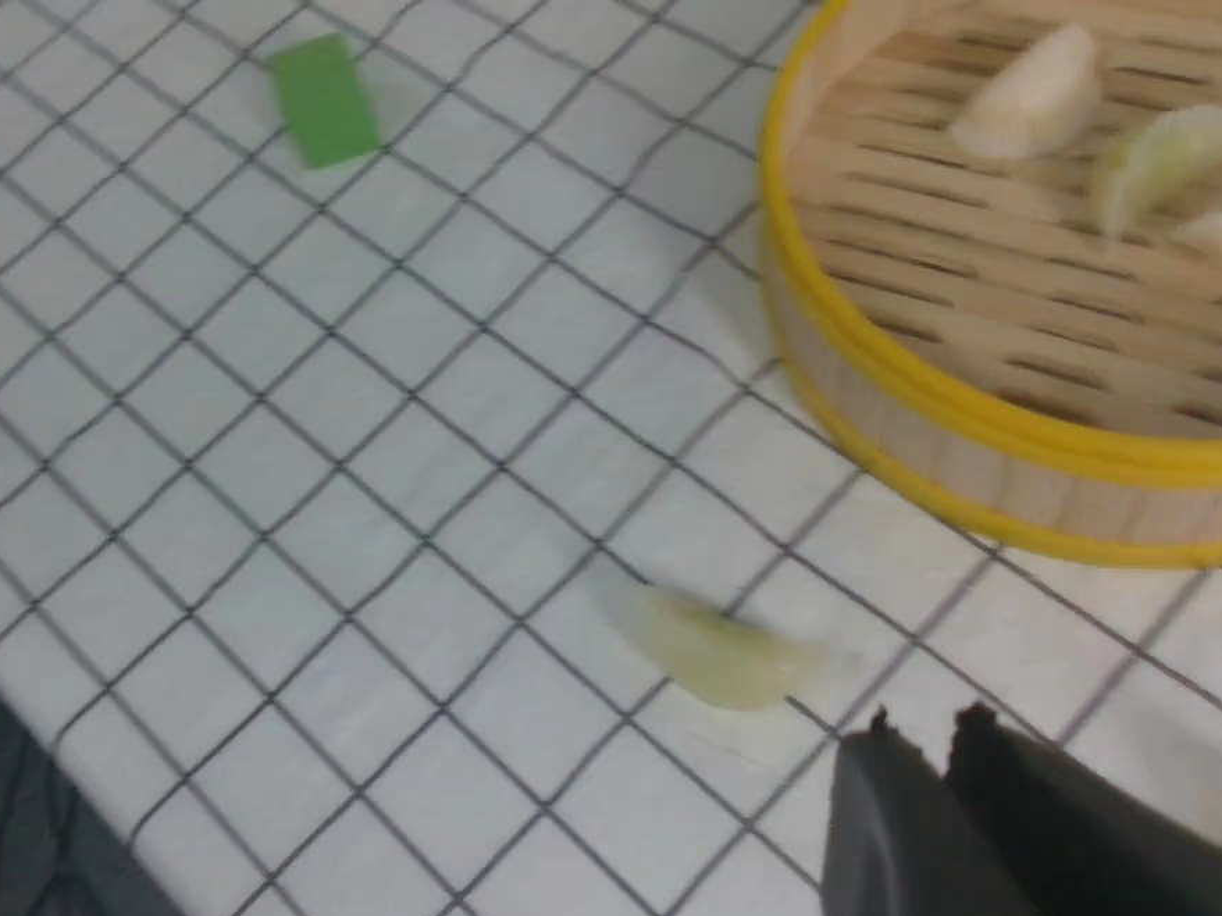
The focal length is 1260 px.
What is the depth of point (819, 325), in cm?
39.0
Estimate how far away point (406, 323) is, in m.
0.497
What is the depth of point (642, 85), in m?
0.520
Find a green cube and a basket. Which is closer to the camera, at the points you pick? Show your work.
Green cube: pixel (324, 99), depth ≈ 52.1 cm
Basket: pixel (1047, 373), depth ≈ 39.3 cm
Comparison: 39.3 < 52.1
Answer: basket
